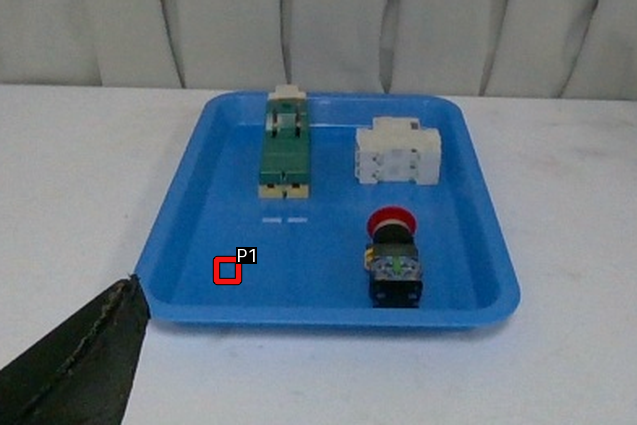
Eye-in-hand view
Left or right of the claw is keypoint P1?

Going by the photo, left.

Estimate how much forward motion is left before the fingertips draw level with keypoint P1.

30.7 cm or so.

